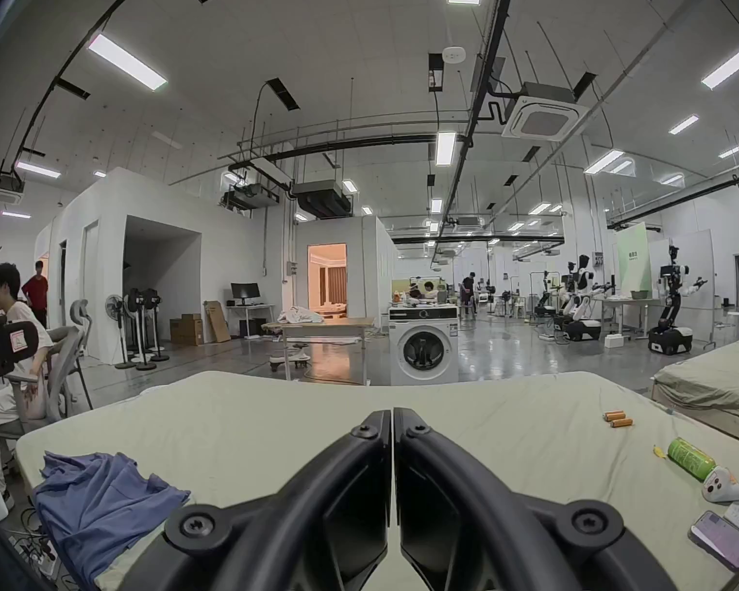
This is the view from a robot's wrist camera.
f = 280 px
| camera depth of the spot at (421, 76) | 4454 millimetres |
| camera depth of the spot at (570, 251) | 6000 millimetres |
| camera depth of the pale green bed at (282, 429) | 782 millimetres |
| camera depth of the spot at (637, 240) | 3459 millimetres |
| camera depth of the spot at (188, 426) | 720 millimetres |
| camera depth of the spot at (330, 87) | 4842 millimetres |
